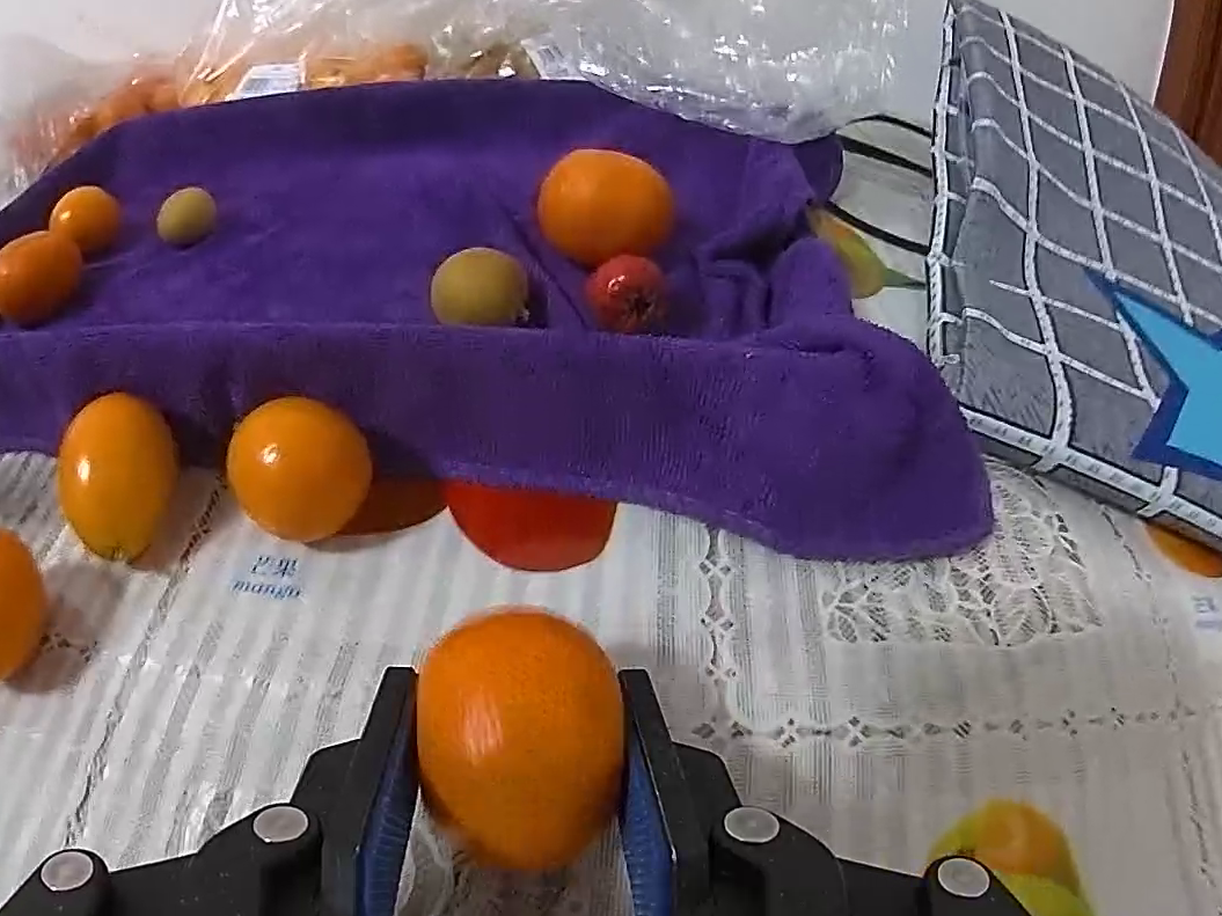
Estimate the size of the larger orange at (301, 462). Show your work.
True size: about 3.1 cm
Edge pixels: (256, 522), (339, 412)
Size in pixels = sqrt((339 - 256)^2 + (522 - 412)^2) = 138 px
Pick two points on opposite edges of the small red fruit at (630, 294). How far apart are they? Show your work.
True size: about 2.2 cm
Edge pixels: (586, 294), (666, 294)
Size in pixels = 666 - 586 = 80 px
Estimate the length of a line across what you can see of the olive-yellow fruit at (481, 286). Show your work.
True size: about 2.7 cm
Edge pixels: (431, 286), (527, 286)
Size in pixels = 527 - 431 = 96 px
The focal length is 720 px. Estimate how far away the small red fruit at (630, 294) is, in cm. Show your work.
Depth = focal length * true size / size in pixels = 720 * 2.2 / 80 = 19.8 cm
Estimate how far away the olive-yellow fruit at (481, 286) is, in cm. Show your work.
Depth = focal length * true size / size in pixels = 720 * 2.7 / 96 = 20.3 cm
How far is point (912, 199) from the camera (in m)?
0.275
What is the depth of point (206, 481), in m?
0.177
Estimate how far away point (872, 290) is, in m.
0.228
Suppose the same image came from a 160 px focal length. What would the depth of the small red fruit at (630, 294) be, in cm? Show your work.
Depth = focal length * true size / size in pixels = 160 * 2.2 / 80 = 4.4 cm
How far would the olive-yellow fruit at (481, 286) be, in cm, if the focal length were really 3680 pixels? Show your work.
Depth = focal length * true size / size in pixels = 3680 * 2.7 / 96 = 103.5 cm
